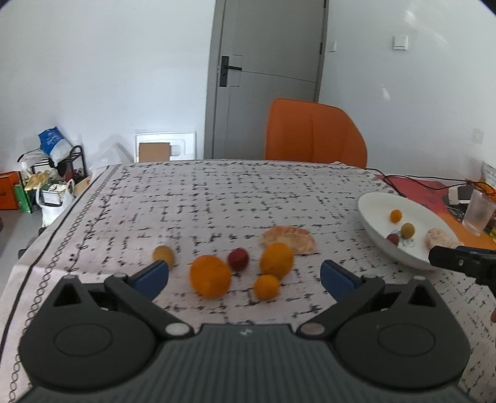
Looking through the camera, the white plate is about 0.37 m away.
The true width of the peeled mandarin located at (209,273) is 0.04 m.
